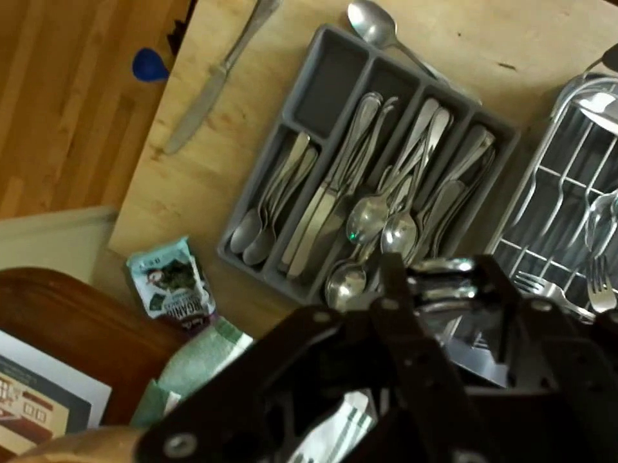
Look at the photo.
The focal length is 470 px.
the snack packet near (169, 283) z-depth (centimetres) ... 62.8
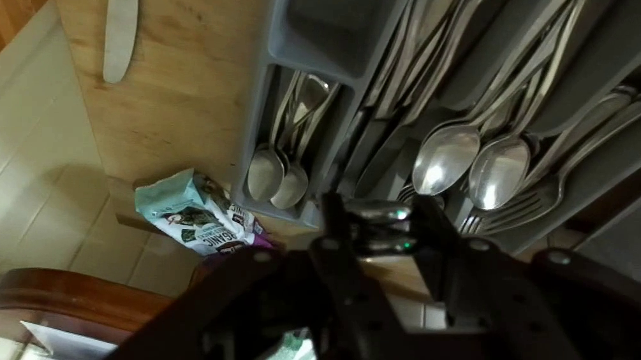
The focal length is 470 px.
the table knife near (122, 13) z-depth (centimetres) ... 32.9
